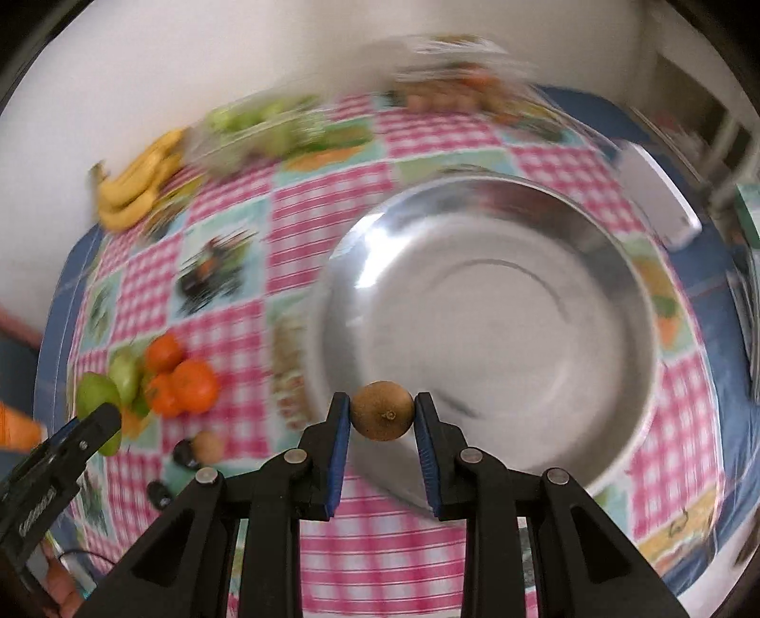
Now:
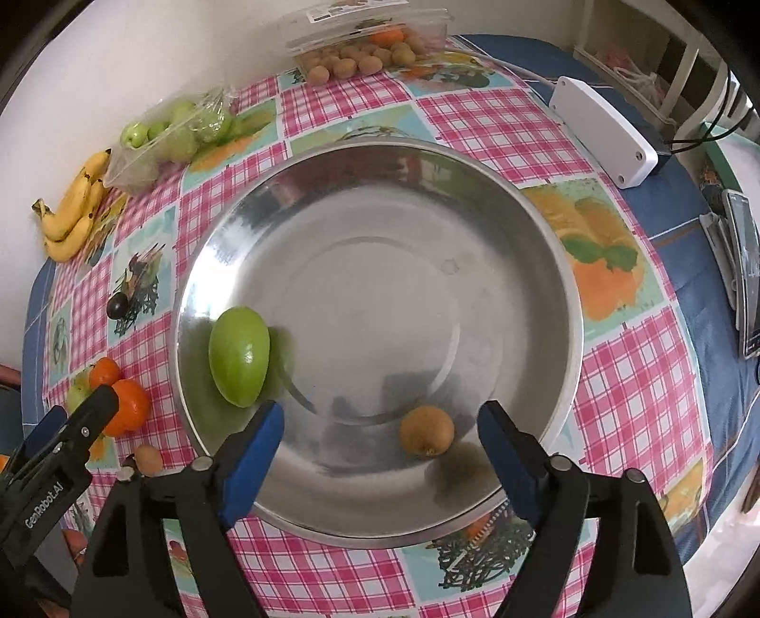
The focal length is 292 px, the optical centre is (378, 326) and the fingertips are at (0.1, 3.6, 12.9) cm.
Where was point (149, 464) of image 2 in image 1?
[213, 452]
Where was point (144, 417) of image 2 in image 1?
[211, 402]
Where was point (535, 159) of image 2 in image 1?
[604, 216]
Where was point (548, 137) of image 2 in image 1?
[613, 197]
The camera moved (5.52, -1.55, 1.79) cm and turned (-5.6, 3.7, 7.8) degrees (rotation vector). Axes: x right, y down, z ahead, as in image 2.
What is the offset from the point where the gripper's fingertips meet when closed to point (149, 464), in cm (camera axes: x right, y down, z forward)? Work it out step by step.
In image 1: (213, 452)
Lens distortion: too large to triangulate
Estimated depth ~ 14.6 cm
Right of the camera ~ -16.7 cm
Down from the camera ~ 10.1 cm
Offset = (right, down, depth) - fingertips = (-16.7, 10.1, 14.6) - (0.1, 3.6, 12.9) = (-16.8, 6.5, 1.7) cm
Would closing now pinch that exact spot? no
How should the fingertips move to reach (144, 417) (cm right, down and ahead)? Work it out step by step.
In image 1: (211, 402)
Lens distortion: too large to triangulate
Estimated depth ~ 16.0 cm
Right of the camera ~ -17.8 cm
Down from the camera ~ 6.8 cm
Offset = (right, down, depth) - fingertips = (-17.8, 6.8, 16.0) - (0.1, 3.6, 12.9) = (-17.9, 3.2, 3.1) cm
Would closing now pinch that exact spot? no
